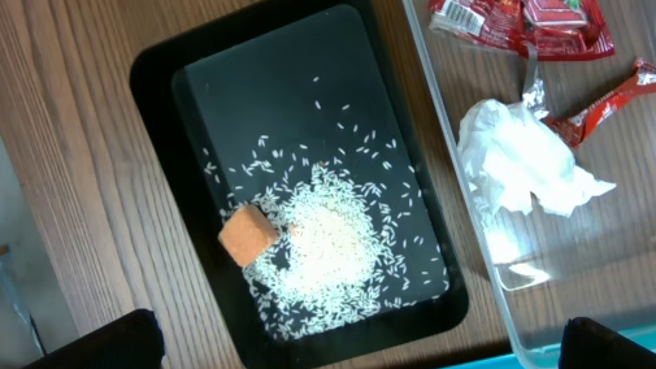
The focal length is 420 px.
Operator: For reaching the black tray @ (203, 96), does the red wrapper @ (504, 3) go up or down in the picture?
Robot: down
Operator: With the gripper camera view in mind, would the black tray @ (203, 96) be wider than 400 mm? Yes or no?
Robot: No
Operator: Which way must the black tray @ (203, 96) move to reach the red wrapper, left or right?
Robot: right
